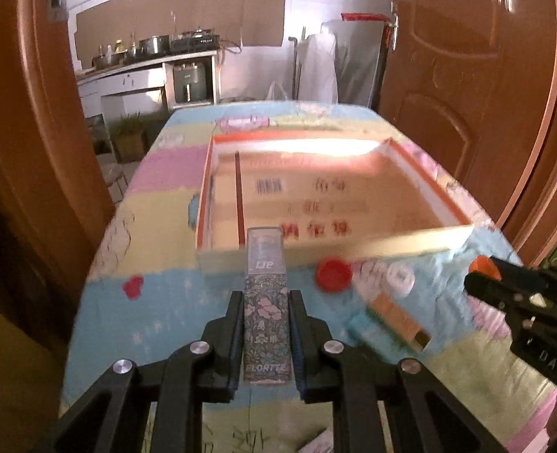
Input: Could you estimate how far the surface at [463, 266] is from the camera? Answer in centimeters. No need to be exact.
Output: Estimated at 23 cm.
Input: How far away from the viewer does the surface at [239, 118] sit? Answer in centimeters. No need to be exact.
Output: About 51 cm.
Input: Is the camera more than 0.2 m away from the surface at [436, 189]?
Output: Yes.
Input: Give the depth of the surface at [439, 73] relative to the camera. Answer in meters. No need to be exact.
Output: I'd say 0.61 m.
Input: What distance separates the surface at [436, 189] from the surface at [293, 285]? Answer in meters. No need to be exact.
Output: About 0.24 m, straight-line.
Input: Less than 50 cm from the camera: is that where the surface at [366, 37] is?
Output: No.
